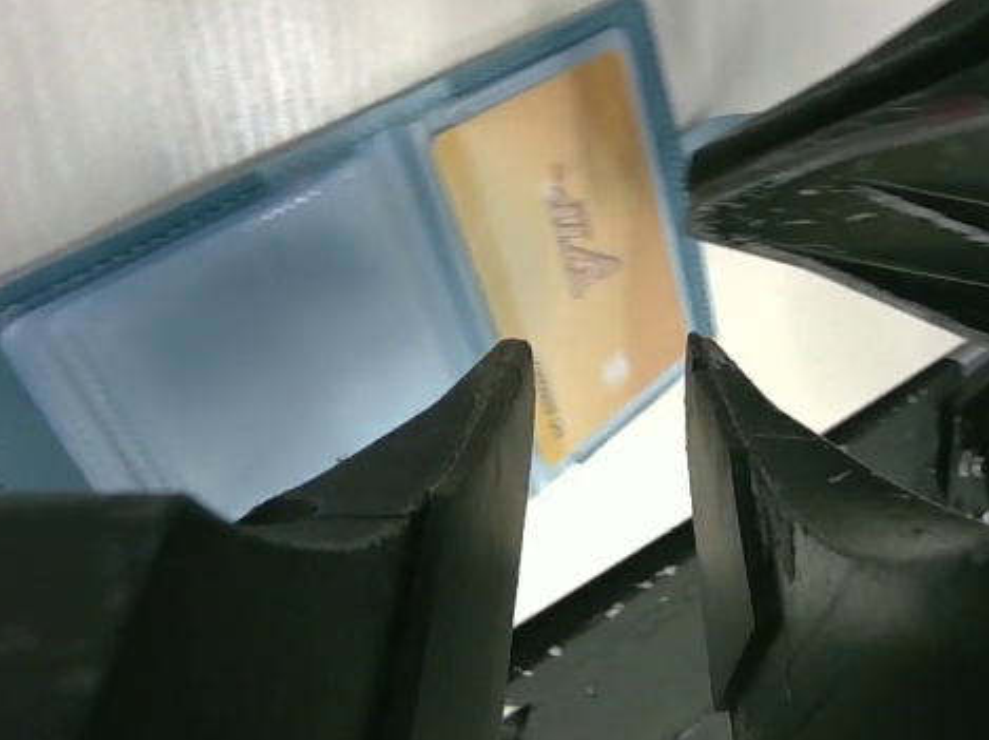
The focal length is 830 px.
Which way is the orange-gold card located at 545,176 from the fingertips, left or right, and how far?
left: 1.4 cm
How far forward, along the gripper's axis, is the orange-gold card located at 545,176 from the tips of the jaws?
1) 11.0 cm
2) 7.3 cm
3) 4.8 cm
3
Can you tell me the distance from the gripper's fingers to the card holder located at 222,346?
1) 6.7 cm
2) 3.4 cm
1
